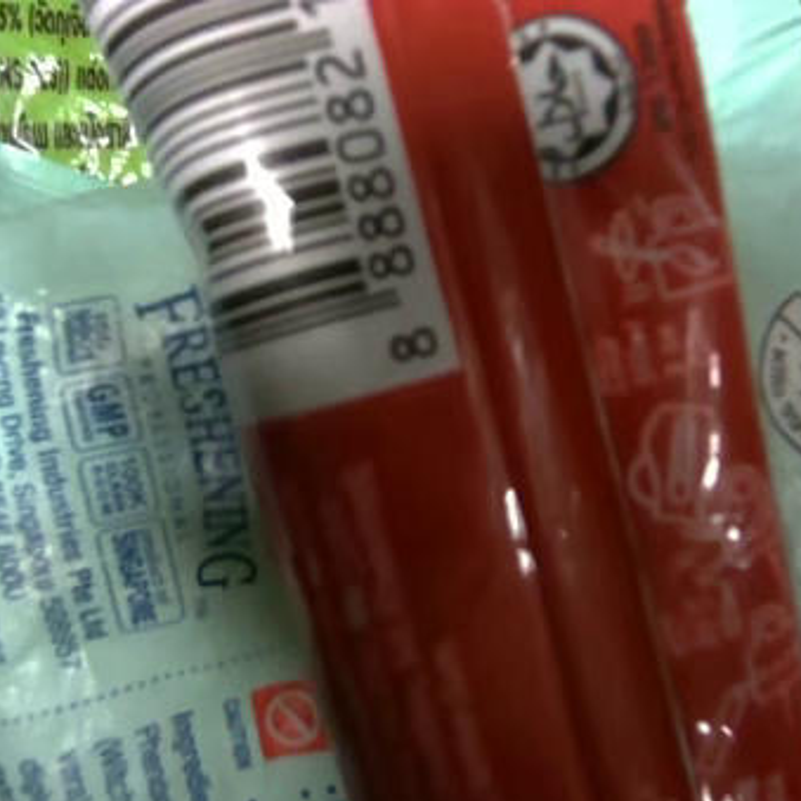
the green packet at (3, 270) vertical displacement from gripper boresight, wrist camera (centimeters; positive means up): 5.8
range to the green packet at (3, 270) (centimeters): 5.6
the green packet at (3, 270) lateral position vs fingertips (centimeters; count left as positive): 2.6
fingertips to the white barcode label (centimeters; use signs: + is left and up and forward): [0.7, 7.0, -1.6]
